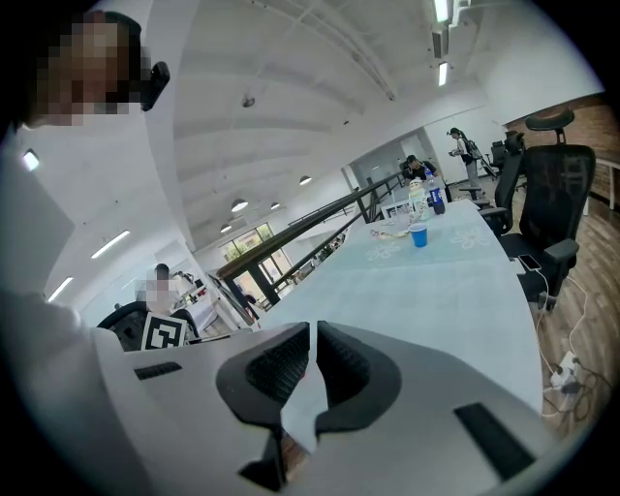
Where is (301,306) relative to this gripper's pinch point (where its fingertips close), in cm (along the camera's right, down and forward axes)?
(-3.9, 17.8, 44.9)

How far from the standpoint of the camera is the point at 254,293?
18.155 ft

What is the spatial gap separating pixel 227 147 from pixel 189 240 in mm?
2978

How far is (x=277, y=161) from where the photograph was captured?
5154 mm

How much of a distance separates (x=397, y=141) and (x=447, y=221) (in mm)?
5828

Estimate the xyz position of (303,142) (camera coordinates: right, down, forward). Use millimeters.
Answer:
(-375, -4049, 4924)

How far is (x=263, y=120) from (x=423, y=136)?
16.706 ft

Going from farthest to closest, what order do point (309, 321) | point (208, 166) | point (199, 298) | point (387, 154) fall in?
point (387, 154)
point (208, 166)
point (199, 298)
point (309, 321)

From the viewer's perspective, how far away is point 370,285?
1.564ft

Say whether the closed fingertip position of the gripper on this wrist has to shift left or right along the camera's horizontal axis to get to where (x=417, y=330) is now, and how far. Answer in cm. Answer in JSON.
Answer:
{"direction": "right", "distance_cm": 22.9}

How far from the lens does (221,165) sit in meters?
3.510

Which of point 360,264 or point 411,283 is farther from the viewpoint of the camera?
point 360,264

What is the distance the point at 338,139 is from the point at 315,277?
21.879ft

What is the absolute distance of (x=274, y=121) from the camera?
3.236 m

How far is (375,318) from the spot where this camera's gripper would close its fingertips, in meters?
0.319

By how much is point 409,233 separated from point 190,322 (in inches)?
43.01

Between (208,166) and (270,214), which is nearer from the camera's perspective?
(208,166)

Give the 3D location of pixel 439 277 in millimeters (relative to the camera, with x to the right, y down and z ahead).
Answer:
(356, 83, 337)

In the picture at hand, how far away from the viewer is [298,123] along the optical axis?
3.783 meters

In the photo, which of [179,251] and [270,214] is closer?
[179,251]

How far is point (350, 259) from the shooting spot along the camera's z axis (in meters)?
0.741

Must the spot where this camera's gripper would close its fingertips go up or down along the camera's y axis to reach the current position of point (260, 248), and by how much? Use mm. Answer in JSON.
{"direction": "up", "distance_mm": 51}

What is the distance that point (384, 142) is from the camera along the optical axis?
14.266 ft

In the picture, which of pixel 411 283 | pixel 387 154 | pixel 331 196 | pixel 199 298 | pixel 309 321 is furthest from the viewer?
pixel 331 196

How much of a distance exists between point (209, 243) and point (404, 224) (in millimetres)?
6596

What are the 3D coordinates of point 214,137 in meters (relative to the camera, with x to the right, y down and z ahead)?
(-2.317, -2.608, 2.560)

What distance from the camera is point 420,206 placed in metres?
0.664
